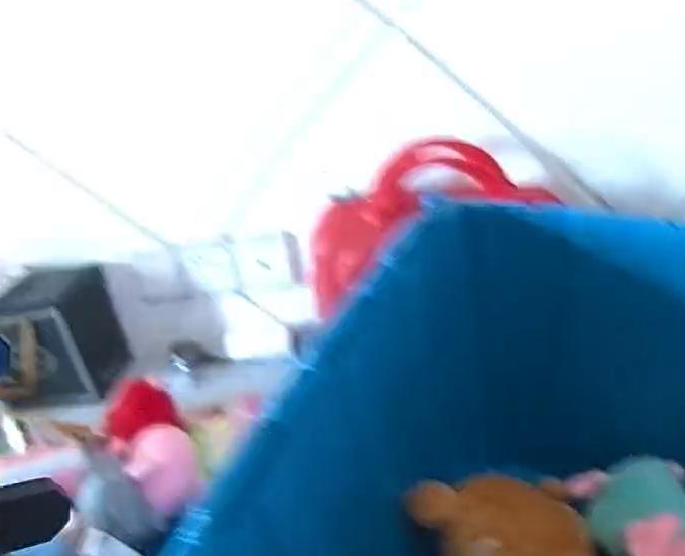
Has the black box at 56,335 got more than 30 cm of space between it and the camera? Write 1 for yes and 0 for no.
1
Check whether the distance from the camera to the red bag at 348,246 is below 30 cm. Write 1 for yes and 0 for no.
0
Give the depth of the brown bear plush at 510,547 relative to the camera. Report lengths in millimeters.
361 mm
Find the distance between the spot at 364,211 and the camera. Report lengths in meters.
0.641 m
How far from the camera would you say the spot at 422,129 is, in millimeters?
628 mm
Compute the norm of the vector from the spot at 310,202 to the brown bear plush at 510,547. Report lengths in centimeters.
43.8 cm
